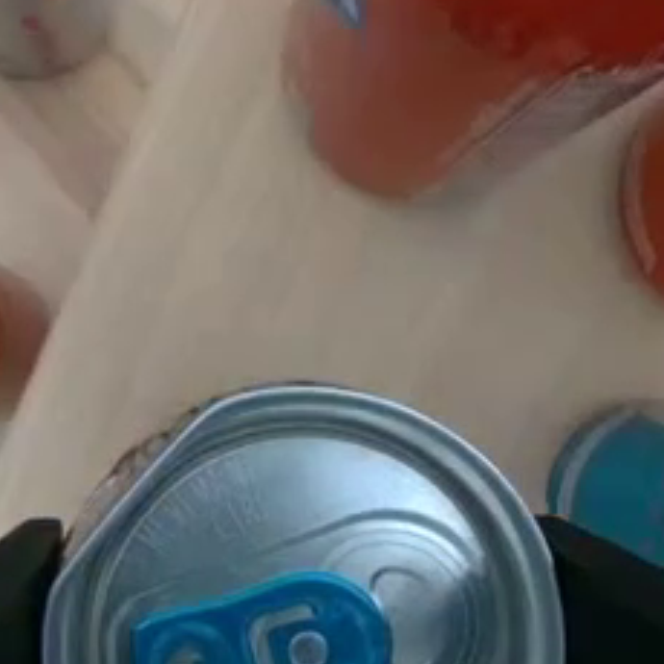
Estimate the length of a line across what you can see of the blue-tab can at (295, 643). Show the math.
Physical size ≈ 5.1 cm
Opposite edges: (44, 643), (561, 643)
Apparent size = 561 − 44 = 517 px
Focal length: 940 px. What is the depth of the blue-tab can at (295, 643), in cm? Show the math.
Distance from the camera = focal length × physical size / apparent size = 940 × 5.1 / 517 = 9.3 cm
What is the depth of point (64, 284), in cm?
36.9
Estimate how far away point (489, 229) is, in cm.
22.4
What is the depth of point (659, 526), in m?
0.17
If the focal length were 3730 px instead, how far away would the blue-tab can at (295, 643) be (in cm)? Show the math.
Distance from the camera = focal length × physical size / apparent size = 3730 × 5.1 / 517 = 36.8 cm
